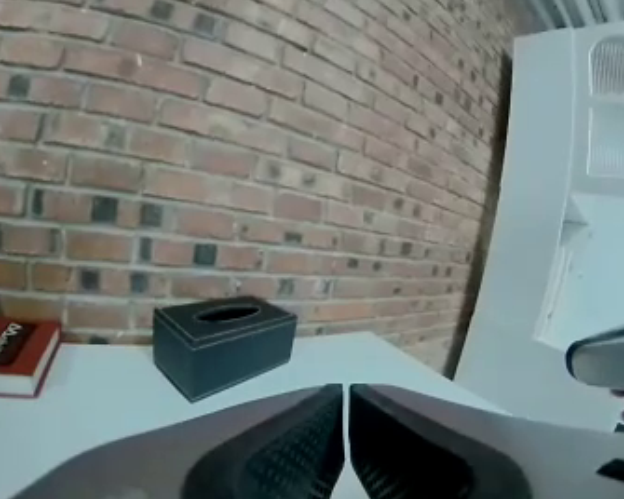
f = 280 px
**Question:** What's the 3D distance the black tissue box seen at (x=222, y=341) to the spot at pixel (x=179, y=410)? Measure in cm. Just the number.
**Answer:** 10.7

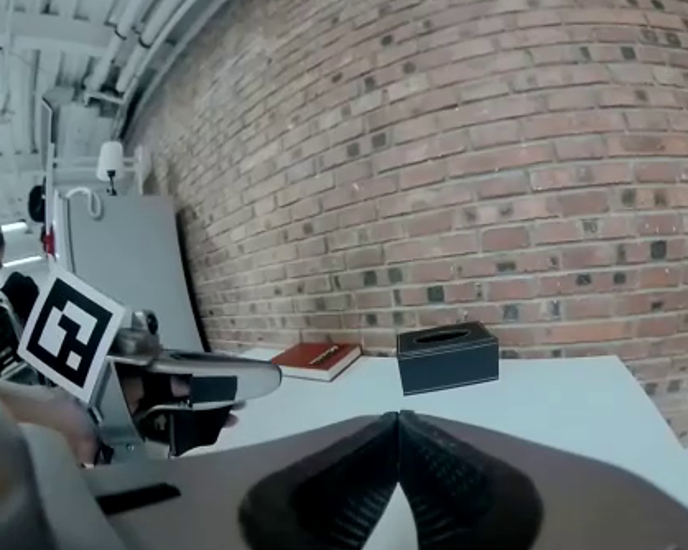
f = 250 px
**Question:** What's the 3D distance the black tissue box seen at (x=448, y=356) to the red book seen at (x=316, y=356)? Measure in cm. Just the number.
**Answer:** 39.3

